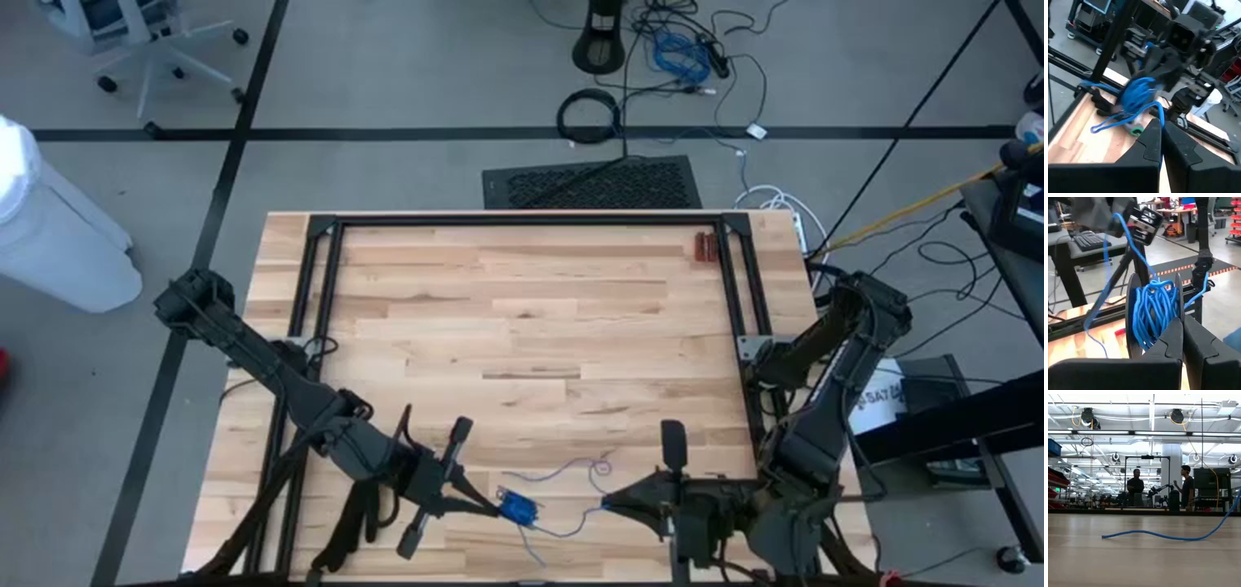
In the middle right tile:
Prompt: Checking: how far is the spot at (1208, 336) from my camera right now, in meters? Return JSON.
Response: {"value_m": 0.072}

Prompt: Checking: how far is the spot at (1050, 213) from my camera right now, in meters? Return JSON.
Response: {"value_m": 1.260}

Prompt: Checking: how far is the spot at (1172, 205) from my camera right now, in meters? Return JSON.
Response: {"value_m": 4.584}

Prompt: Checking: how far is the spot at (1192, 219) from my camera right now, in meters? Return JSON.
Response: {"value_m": 4.045}

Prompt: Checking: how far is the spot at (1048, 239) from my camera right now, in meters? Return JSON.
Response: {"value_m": 0.964}

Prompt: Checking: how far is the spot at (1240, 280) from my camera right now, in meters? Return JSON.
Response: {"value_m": 2.272}

